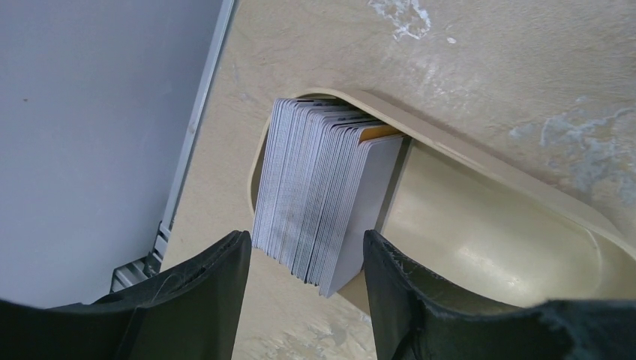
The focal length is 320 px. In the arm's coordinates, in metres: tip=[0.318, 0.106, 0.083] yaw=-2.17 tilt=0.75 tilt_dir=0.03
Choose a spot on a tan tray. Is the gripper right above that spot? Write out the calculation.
Tan tray: at (491, 228)
Where the gripper would land: (315, 231)
Error right in the image ≈ 0.075 m
Error up in the image ≈ -0.004 m
Image right, in the arm's axes = (cos(yaw), sin(yaw)) = (cos(-2.17), sin(-2.17)) = (-0.564, -0.826)
Image up, in the arm's axes = (-sin(yaw), cos(yaw)) = (0.826, -0.564)
Move = error right × image right + error up × image up = 0.075 × (-0.564, -0.826) + (-0.004) × (0.826, -0.564) = (-0.046, -0.060) m
Target = tip + move = (0.318, 0.106) + (-0.046, -0.060) = (0.272, 0.046) m
Distance to move = √((-0.046)² + (-0.060)²) = 0.076 m
Lined up (within 0.02 m)? 0.076 ≥ 0.02, so no
